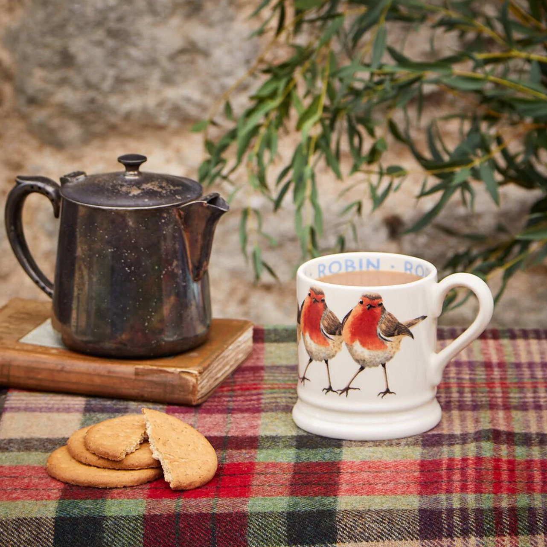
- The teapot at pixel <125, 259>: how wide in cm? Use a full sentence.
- In reality, the teapot at pixel <125, 259> is 16.6 cm wide.
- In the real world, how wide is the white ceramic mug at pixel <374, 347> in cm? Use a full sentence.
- The width across the white ceramic mug at pixel <374, 347> works out to 13.6 cm.
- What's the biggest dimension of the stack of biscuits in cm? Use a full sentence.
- The true length of the stack of biscuits, not its pixel size, is 10.7 cm.
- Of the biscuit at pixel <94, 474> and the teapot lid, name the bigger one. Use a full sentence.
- By real-world size, the winner out of the biscuit at pixel <94, 474> and the teapot lid is the teapot lid.
